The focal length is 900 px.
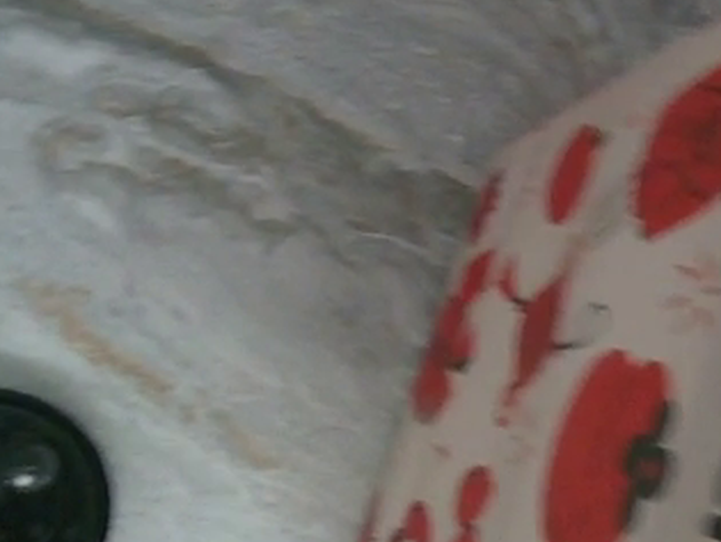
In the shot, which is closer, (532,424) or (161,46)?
(532,424)

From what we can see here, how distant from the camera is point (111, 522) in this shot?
1.200 ft

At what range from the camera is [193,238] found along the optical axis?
0.380m

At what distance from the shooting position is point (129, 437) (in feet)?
1.212

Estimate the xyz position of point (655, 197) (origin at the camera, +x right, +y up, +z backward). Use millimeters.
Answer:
(79, 20, -234)

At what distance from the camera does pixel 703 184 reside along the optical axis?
21.2 cm

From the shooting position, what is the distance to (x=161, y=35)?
1.252 ft

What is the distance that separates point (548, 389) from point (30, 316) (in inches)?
8.33

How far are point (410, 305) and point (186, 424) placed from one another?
0.106 meters

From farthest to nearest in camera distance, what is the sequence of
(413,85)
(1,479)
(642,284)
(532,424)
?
(413,85) → (1,479) → (532,424) → (642,284)

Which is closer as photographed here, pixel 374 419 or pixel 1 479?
pixel 1 479

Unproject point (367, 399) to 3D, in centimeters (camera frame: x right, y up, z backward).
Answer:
(0.4, -5.6, -39.2)

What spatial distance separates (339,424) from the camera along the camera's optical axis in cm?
38.9

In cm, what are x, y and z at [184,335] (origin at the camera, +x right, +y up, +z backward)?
(-7.1, -2.6, -37.7)

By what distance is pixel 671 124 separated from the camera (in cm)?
24.0

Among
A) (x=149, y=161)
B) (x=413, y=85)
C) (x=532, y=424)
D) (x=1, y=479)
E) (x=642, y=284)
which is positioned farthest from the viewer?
(x=413, y=85)

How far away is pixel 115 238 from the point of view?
373 mm

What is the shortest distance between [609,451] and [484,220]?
0.580ft

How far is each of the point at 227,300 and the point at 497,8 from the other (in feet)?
0.600

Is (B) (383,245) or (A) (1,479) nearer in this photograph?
(A) (1,479)

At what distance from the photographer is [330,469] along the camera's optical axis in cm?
38.6

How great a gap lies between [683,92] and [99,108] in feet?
0.772

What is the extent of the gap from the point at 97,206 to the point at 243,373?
89 millimetres
